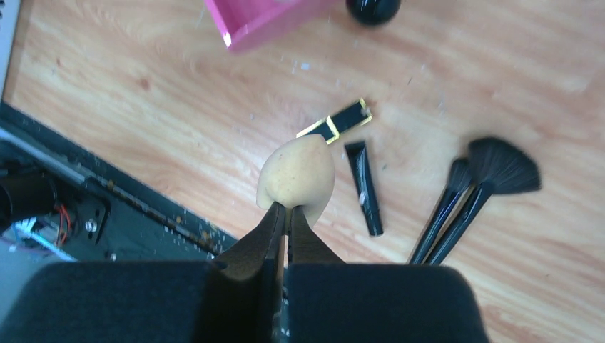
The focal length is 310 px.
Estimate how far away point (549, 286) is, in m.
0.294
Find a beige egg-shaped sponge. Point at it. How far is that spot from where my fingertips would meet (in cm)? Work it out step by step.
Where the fingertips would meet: pixel (287, 210), depth: about 14.9 cm
Beige egg-shaped sponge: pixel (297, 171), depth: about 13.9 cm
Ahead = object depth - fingertip depth = 13.9 - 14.9 = -1.0 cm
Right of the fingertips: about 0.5 cm
Down from the fingertips: about -1.9 cm
Distance = sqrt(ahead^2 + right^2 + down^2) = sqrt((-1.0)^2 + 0.5^2 + (-1.9)^2) = 2.2 cm
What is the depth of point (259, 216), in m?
0.357
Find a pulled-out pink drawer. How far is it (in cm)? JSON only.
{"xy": [272, 21], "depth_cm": 17.1}
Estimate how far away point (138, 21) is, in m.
0.357
